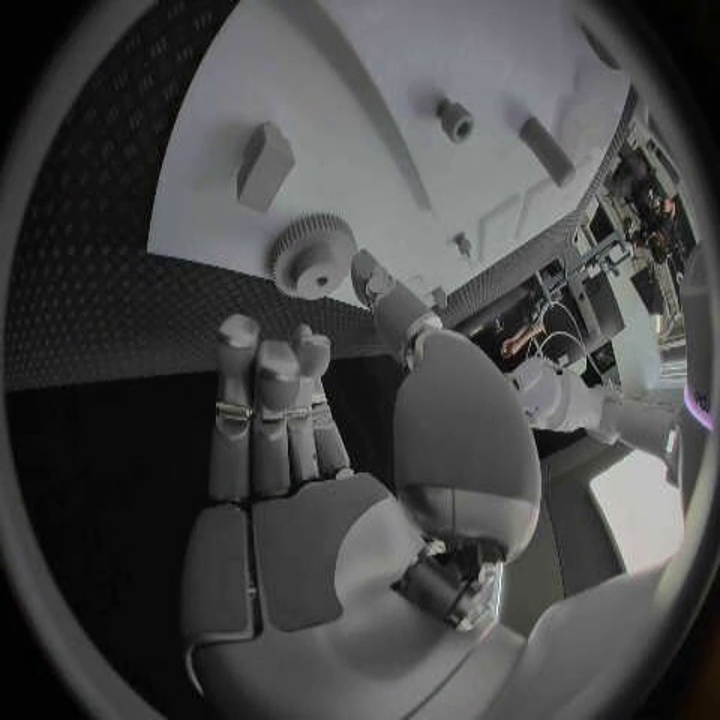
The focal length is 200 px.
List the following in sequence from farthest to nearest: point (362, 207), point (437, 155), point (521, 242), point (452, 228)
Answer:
point (521, 242), point (452, 228), point (362, 207), point (437, 155)

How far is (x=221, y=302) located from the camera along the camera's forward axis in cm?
13.4

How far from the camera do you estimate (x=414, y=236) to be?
16.1cm

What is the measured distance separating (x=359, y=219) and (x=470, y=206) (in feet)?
0.348

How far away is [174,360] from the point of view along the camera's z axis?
0.527 ft

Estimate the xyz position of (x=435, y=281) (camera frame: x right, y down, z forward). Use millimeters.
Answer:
(116, -88, 265)

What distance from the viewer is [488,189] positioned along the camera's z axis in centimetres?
12.4

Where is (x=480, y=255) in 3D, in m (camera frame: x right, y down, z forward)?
(0.178, -0.116, 0.238)

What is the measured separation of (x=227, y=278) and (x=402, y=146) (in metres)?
0.126

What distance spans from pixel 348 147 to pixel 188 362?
220 mm

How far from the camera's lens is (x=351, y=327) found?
30.3cm

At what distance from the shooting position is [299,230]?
4.12 inches

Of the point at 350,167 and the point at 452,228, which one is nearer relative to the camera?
the point at 350,167

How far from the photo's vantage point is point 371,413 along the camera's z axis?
0.949 m

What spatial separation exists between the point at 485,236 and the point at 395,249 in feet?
0.388

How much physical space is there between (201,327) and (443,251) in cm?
24.8

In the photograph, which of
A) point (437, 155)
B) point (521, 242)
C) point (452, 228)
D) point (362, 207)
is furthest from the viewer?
point (521, 242)

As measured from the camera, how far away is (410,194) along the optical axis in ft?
0.385

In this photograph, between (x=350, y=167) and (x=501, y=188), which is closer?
(x=350, y=167)

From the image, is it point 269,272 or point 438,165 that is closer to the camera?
point 438,165

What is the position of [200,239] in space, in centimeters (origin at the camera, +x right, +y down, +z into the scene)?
(-8.2, -5.2, 8.3)

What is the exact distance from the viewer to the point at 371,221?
0.130m

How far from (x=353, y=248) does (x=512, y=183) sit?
0.522ft
